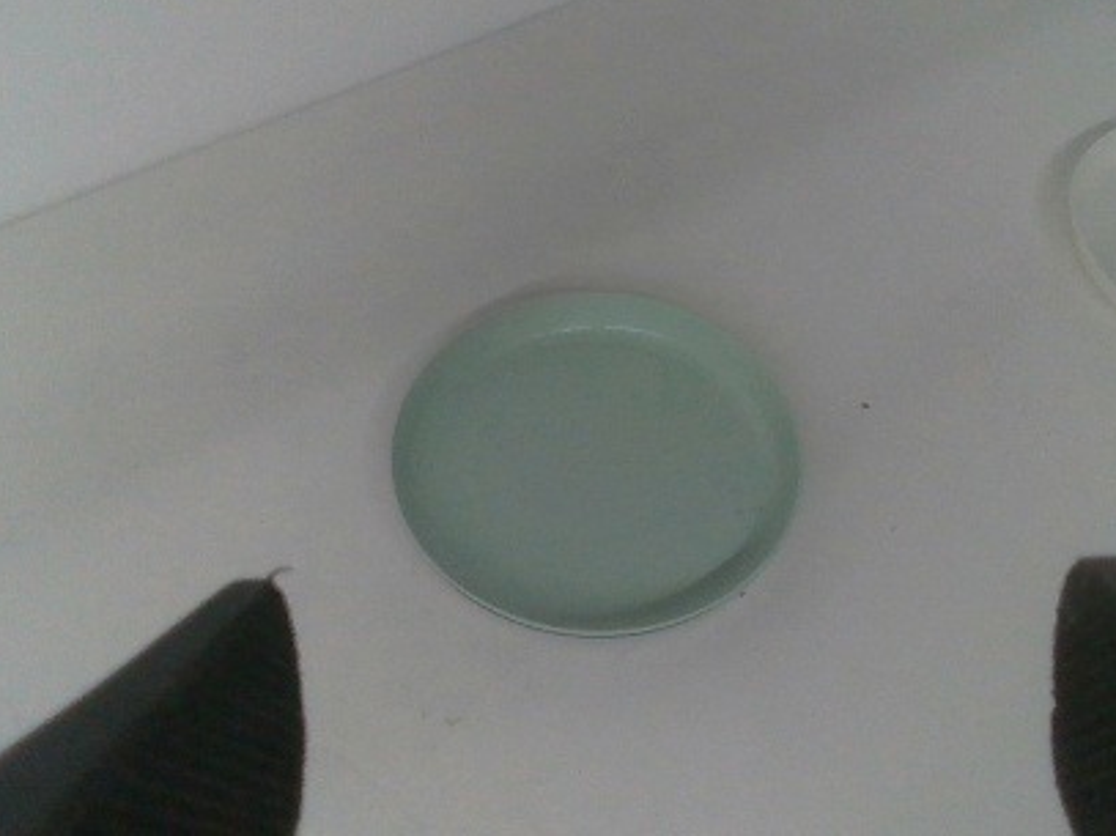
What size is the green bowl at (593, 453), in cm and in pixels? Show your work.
Real size: about 18.8 cm
Edge pixels: (393, 464), (796, 464)
Size in pixels = 796 - 393 = 403 px
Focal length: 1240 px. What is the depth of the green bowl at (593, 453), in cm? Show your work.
Depth = focal length * real size / size in pixels = 1240 * 18.8 / 403 = 57.8 cm
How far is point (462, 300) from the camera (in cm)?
65.9
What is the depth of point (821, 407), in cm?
61.7
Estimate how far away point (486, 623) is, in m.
0.538
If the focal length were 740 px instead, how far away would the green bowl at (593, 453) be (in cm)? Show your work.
Depth = focal length * real size / size in pixels = 740 * 18.8 / 403 = 34.5 cm
